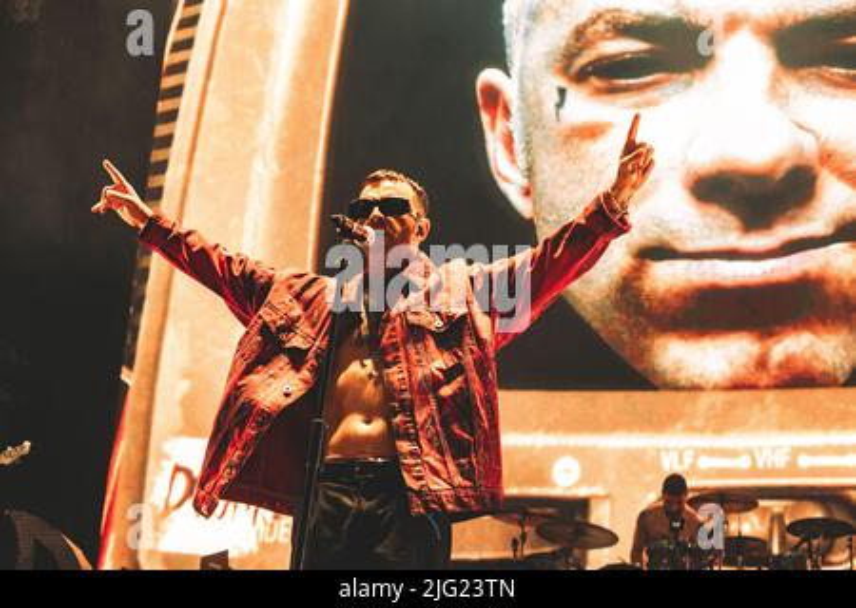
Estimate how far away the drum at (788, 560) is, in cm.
480.9
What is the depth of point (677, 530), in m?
4.898
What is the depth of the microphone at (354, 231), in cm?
298.4
